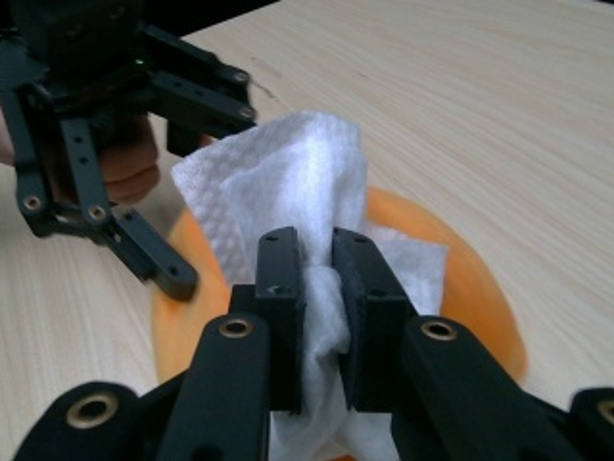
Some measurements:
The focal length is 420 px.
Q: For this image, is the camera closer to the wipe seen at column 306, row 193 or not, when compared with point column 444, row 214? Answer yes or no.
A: Yes
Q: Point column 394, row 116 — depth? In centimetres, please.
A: 33.8 centimetres
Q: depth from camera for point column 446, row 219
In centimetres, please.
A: 25.9 centimetres
